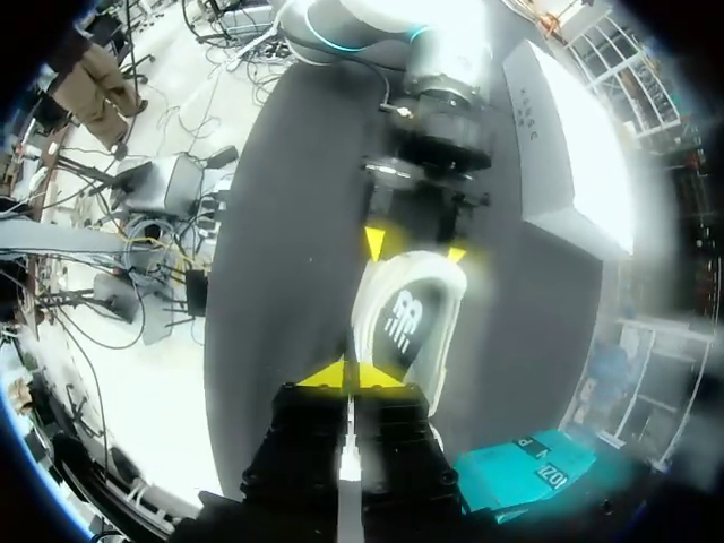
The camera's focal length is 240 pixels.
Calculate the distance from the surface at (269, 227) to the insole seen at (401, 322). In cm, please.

Roughly 18 centimetres.

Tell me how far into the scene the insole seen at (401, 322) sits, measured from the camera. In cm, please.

The camera is 23 centimetres from the insole seen at (401, 322).

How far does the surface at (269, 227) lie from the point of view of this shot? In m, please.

Estimated at 0.26 metres.

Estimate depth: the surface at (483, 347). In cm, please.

28 centimetres.

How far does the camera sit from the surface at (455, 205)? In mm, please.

233 millimetres or so.

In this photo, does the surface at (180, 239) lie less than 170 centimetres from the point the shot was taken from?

yes

